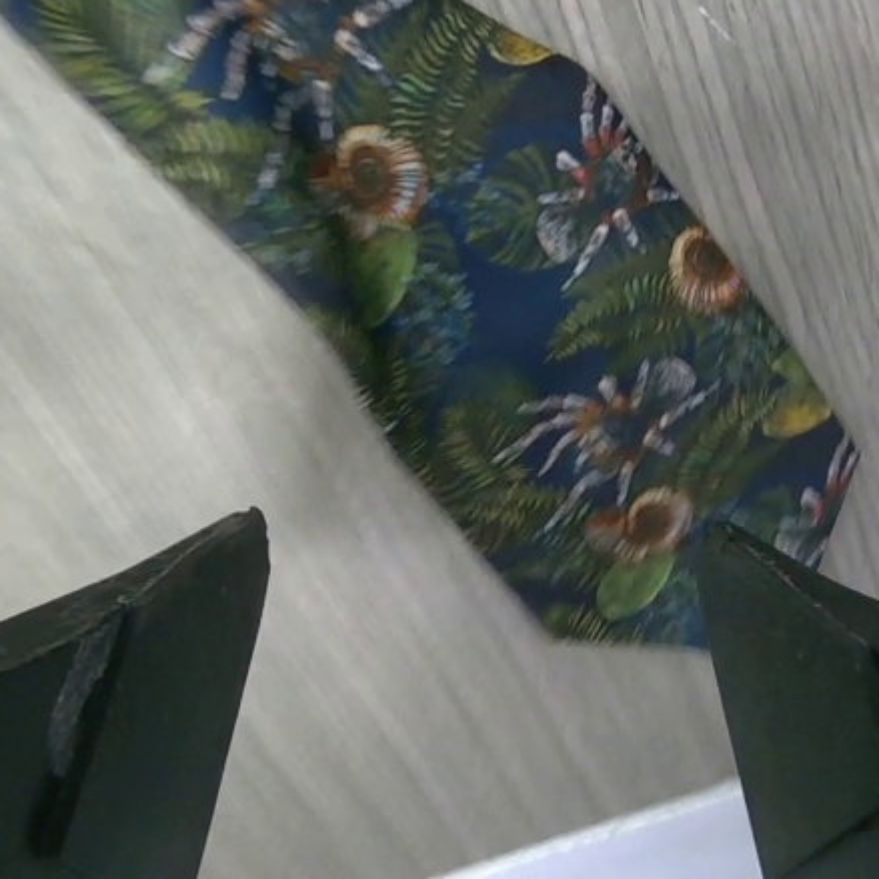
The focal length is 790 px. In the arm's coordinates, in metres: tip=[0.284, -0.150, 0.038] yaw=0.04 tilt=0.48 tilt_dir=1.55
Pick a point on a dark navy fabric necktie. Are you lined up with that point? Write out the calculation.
Dark navy fabric necktie: at (553, 341)
Where the gripper would land: (474, 481)
Offset right in the picture ≈ 0.016 m
Offset up in the picture ≈ 0.032 m
Picture right, in the arm's axes = (cos(yaw), sin(yaw)) = (cos(0.04), sin(0.04)) = (0.999, 0.040)
Picture up, in the arm's axes = (-sin(yaw), cos(yaw)) = (-0.040, 0.999)
Move = offset right × picture right + offset up × picture up = 0.016 × (0.999, 0.040) + 0.032 × (-0.040, 0.999) = (0.015, 0.033) m
Target = tip + move = (0.284, -0.150) + (0.015, 0.033) = (0.299, -0.117) m
Distance to move = √(0.015² + 0.033²) = 0.036 m
Lined up (within 0.02 m)? 0.036 ≥ 0.02, so no
